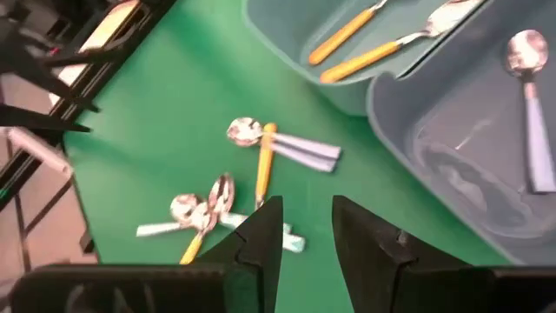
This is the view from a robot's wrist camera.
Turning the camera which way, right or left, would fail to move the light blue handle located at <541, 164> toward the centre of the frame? left
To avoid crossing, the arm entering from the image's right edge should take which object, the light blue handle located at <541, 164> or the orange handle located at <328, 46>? the light blue handle
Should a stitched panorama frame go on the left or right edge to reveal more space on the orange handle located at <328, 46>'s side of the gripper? right
